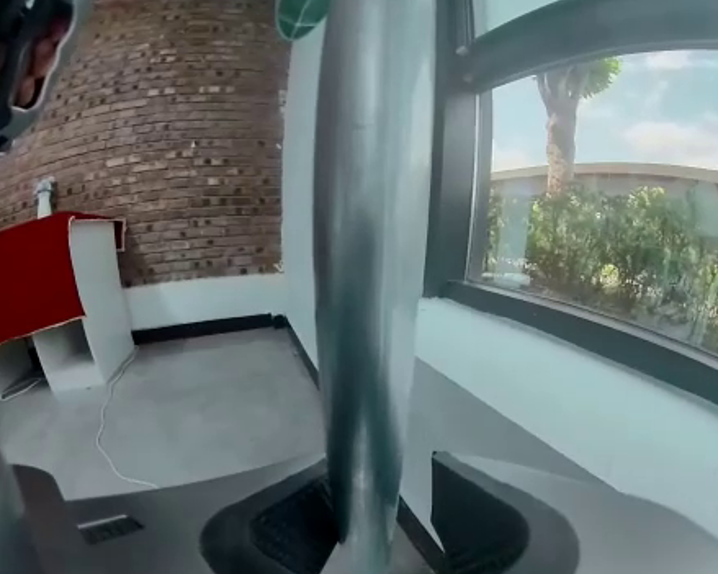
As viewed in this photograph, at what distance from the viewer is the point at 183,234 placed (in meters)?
1.363

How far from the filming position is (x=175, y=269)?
1.370 meters

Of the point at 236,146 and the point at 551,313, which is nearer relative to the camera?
the point at 551,313

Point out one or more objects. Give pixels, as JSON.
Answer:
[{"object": "dustpan", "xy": [359, 242]}]

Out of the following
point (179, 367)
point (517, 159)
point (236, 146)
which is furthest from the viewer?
point (236, 146)

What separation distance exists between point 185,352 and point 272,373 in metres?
0.606

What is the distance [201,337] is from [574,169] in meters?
1.818

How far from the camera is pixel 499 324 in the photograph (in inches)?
18.30

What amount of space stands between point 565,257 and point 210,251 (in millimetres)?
1688

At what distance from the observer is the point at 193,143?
1.283m

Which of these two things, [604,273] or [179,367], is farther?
[179,367]

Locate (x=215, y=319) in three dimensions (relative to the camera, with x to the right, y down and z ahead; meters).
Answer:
(-0.911, 0.181, 1.472)

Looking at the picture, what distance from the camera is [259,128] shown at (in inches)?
55.62

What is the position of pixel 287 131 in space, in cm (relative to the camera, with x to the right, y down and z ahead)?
(-43.7, -92.7, 139.0)

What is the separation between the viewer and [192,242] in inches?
54.84

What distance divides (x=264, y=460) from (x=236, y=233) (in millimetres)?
1329

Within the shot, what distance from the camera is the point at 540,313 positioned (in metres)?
0.404

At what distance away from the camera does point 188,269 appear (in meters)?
1.405
